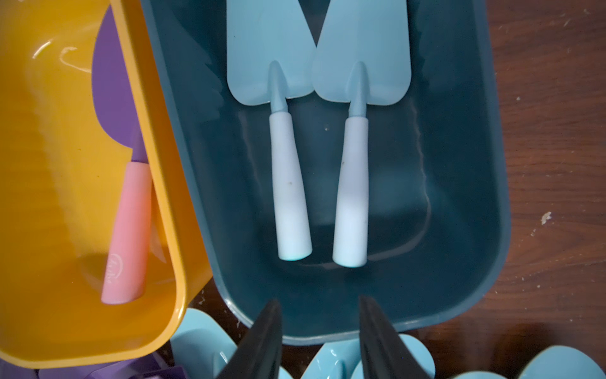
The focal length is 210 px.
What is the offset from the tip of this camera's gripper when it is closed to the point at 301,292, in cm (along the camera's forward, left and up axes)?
(6.2, 0.4, -2.0)

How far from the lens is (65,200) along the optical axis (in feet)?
0.668

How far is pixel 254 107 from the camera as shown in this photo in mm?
174

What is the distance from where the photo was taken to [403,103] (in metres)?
0.171

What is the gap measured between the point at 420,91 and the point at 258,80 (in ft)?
0.410

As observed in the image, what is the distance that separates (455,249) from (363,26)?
160mm

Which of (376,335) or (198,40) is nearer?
(376,335)

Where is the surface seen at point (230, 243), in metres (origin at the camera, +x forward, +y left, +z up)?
(0.136, 0.048, -0.032)

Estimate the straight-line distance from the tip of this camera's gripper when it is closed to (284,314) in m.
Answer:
0.050

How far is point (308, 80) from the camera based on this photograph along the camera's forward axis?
0.521 feet

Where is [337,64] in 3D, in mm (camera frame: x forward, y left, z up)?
(155, -23, 85)

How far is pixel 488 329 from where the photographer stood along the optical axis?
18.4 cm

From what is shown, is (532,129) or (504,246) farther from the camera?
(532,129)

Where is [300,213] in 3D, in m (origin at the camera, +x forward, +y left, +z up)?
(0.149, 0.004, -0.015)

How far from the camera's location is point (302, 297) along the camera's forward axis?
15.2cm

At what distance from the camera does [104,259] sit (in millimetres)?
202

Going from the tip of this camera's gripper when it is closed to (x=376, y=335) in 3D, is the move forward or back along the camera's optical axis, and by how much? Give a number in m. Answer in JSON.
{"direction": "back", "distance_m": 0.033}

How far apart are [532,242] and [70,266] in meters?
0.415

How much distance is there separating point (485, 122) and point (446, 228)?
76mm

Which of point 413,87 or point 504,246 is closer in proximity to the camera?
point 504,246

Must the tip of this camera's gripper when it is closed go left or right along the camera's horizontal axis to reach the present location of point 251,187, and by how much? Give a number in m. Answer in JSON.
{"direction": "left", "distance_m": 0.045}

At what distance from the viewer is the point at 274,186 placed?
5.97 inches

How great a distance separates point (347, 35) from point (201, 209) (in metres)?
0.147

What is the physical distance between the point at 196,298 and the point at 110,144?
15.7cm

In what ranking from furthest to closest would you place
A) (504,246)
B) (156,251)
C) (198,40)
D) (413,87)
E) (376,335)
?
(156,251) > (413,87) > (198,40) > (504,246) > (376,335)

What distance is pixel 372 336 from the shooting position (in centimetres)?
6.4

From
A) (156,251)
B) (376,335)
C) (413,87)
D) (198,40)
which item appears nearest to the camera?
(376,335)
